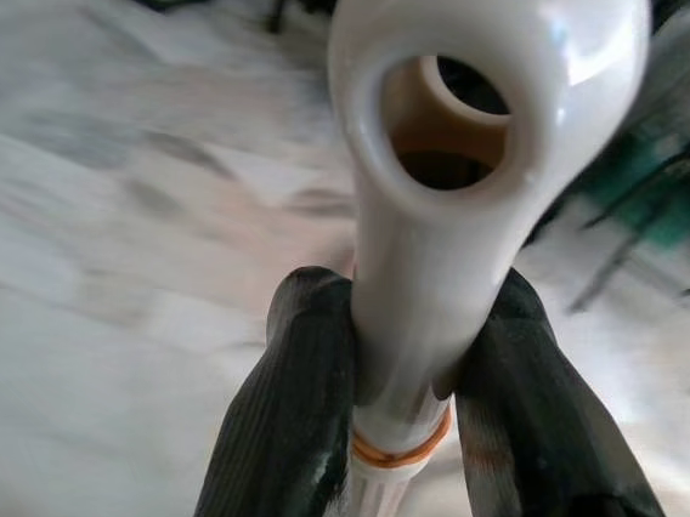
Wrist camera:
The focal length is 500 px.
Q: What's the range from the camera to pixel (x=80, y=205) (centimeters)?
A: 94 cm.
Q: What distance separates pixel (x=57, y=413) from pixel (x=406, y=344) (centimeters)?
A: 87 cm.
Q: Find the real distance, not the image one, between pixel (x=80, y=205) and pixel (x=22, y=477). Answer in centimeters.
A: 47 cm.
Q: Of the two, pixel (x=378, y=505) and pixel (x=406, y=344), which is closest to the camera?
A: Pixel (x=406, y=344).
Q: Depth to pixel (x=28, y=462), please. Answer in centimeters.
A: 77 cm.
